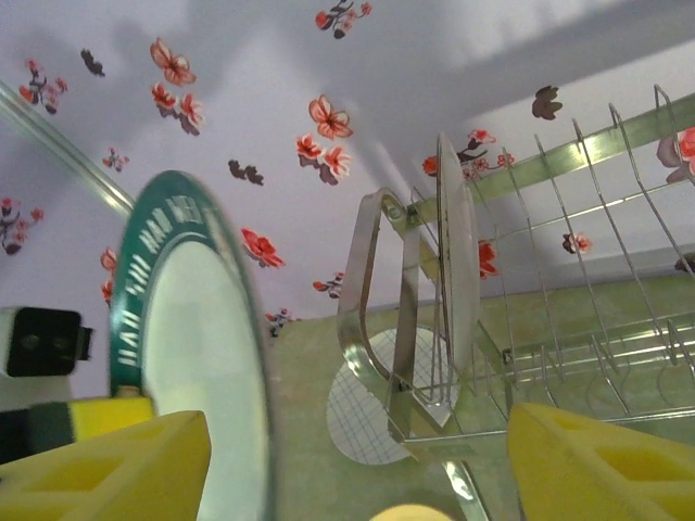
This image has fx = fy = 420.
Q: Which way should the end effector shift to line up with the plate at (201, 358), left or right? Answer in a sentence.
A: In the photo, the plate at (201, 358) is found to the left of the gripper.
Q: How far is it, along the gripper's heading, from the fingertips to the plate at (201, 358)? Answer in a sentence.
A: The plate at (201, 358) lies ahead of the gripper tips, along the gripper axis, by 3.2 inches.
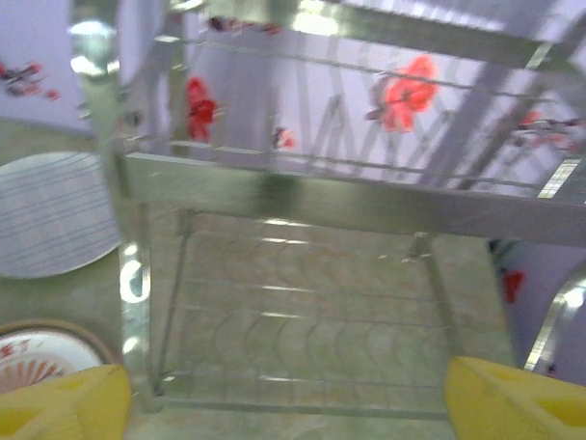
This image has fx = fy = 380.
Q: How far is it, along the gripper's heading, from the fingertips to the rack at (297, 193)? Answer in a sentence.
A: The rack at (297, 193) lies ahead of the gripper tips, along the gripper axis, by 4.3 inches.
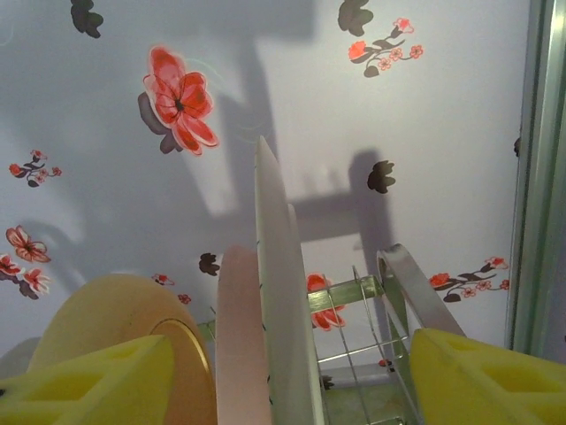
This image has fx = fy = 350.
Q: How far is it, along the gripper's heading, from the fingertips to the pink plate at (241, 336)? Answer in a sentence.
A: The pink plate at (241, 336) lies ahead of the gripper tips, along the gripper axis, by 1.9 inches.
